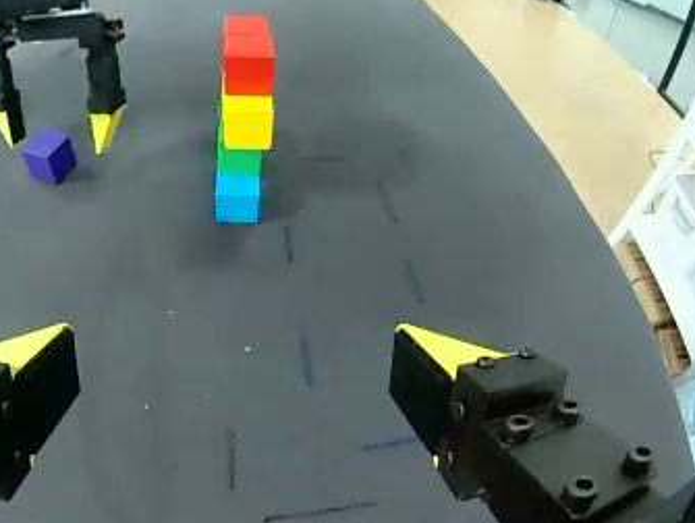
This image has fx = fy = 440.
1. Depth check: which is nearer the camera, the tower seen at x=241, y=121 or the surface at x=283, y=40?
the tower seen at x=241, y=121
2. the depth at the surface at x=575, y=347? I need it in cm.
around 29.6 cm
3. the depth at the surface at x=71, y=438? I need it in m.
around 0.192 m
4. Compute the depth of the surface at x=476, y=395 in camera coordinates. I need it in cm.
around 7.5 cm
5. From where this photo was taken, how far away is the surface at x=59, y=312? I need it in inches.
around 9.2 in
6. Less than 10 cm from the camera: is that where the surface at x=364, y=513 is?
nope
